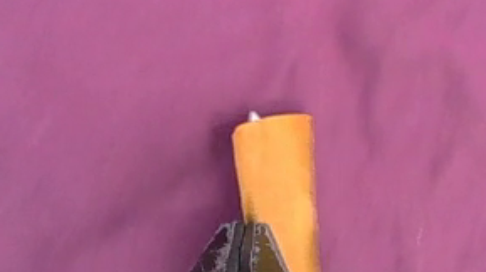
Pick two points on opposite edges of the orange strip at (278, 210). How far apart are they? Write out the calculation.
Actual span ≈ 1.7 cm
Endpoints: (243, 212), (315, 208)
Span in pixels = √((315 − 243)² + (212 − 208)²) = 72 px
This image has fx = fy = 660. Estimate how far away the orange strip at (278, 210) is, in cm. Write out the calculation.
Distance = focal length × actual span / span in pixels = 660 × 1.7 / 72 = 15.6 cm
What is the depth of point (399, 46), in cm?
15.5
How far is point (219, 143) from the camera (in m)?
0.15
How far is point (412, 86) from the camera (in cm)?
15.8
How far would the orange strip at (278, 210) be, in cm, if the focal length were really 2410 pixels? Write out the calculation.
Distance = focal length × actual span / span in pixels = 2410 × 1.7 / 72 = 56.9 cm
